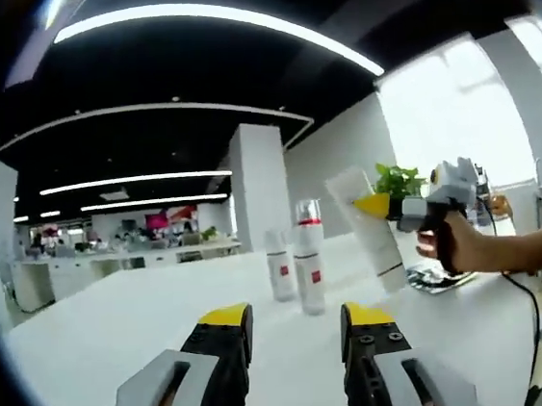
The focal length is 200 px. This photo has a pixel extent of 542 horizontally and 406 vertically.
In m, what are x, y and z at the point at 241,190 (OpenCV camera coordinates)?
(-0.459, -0.199, 3.116)

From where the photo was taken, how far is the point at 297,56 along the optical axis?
2.038m

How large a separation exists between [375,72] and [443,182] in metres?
2.548

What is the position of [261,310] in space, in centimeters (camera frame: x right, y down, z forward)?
(-1.8, 16.7, 28.9)

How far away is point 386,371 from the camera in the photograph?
0.038 metres

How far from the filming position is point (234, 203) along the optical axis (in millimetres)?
3364

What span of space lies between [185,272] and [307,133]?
3492 millimetres

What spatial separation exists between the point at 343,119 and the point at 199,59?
2.282 metres

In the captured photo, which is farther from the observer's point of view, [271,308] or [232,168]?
[232,168]

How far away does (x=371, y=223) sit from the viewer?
248 millimetres

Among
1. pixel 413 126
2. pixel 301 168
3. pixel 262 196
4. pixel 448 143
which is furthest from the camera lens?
pixel 301 168

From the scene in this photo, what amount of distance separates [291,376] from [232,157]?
11.538ft

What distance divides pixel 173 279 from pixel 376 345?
2.154 ft

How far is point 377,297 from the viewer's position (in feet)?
0.809

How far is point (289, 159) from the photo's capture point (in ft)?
13.775

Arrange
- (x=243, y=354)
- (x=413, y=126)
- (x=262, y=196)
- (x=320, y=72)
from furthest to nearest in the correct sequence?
1. (x=262, y=196)
2. (x=320, y=72)
3. (x=413, y=126)
4. (x=243, y=354)

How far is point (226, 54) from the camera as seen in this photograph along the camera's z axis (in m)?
1.912

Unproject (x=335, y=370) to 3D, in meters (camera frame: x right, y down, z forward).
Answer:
(0.049, 0.137, 0.119)

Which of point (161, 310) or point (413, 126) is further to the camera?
point (413, 126)

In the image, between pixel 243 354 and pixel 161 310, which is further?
pixel 161 310

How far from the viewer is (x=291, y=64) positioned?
2.176m

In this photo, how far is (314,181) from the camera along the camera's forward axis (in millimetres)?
3564

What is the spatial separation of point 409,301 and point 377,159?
2.647 m
